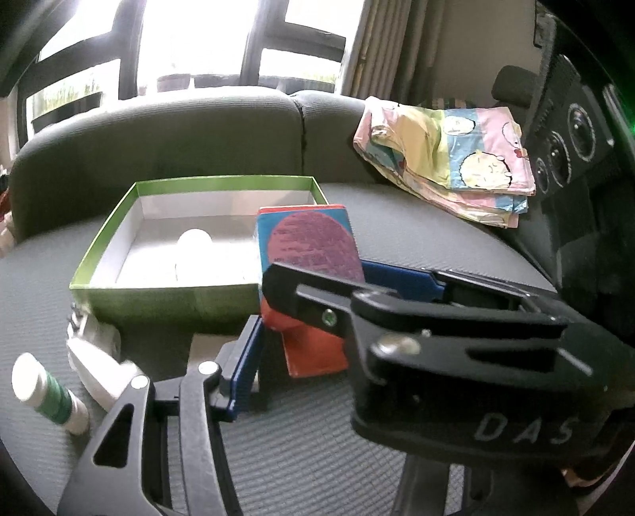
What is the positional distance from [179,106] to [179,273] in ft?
1.303

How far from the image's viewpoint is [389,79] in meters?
0.908

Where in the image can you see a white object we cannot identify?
(101, 363)

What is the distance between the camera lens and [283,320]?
9.7 cm

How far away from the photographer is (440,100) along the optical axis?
30.78 inches

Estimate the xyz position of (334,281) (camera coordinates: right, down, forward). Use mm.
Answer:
(5, 7, 75)

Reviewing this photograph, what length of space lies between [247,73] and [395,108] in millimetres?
730

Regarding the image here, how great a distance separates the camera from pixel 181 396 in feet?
0.181

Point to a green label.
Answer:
[49, 392]

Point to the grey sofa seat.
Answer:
(416, 222)

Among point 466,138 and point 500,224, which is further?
point 466,138

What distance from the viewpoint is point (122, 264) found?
0.238 meters

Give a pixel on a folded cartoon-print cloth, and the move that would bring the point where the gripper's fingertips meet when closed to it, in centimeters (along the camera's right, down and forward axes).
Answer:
(449,159), offset (40.0, -34.4, 49.1)

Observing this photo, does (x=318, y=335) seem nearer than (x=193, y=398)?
No

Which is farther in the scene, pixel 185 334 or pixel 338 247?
pixel 185 334

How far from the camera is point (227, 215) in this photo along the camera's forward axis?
352 millimetres

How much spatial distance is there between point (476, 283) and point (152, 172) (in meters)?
0.528

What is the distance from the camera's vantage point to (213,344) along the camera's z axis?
6.99 inches

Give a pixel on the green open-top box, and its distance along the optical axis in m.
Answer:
(221, 183), 0.316 m

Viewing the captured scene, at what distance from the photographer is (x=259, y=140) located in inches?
18.24

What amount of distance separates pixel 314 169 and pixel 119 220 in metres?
0.428

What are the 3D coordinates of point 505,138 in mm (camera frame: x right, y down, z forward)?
(573, -375, 512)

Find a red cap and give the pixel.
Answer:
(313,262)
